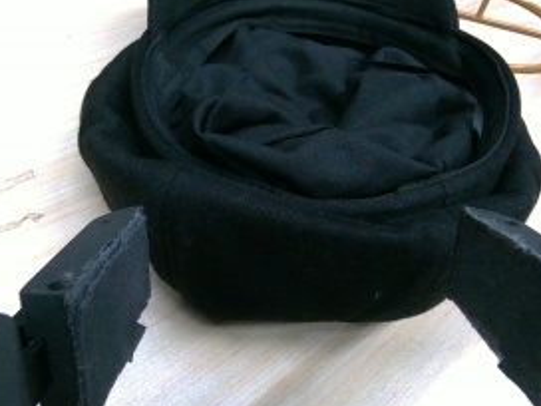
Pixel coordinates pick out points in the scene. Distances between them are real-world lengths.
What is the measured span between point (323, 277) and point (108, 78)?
13.5 cm

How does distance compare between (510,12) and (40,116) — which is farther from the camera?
(510,12)

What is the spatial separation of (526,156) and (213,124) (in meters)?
0.13

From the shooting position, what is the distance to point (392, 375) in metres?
0.17

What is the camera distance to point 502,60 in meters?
0.23

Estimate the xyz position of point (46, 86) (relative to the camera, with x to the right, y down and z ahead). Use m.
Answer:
(-0.135, -0.070, 0.257)

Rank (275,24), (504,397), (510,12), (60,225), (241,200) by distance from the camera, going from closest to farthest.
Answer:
(241,200) < (504,397) < (60,225) < (275,24) < (510,12)

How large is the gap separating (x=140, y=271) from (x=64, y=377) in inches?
1.07

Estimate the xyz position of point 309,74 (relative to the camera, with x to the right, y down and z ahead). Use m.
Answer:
(0.022, -0.074, 0.252)

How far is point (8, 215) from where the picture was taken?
19.4cm

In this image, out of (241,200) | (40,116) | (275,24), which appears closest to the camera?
(241,200)

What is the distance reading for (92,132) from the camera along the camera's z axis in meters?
0.17

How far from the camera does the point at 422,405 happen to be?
0.16m

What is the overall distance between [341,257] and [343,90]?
128 mm

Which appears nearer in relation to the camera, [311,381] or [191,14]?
[311,381]

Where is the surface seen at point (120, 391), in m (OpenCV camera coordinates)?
(-0.054, 0.067, 0.152)

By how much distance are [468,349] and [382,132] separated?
0.318 ft

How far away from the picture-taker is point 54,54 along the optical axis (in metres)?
0.28

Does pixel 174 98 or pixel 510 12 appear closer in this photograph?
pixel 174 98

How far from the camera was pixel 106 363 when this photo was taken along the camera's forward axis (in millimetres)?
76

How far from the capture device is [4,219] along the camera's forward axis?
19.2cm

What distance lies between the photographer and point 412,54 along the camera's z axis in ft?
0.89

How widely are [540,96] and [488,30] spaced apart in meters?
0.09
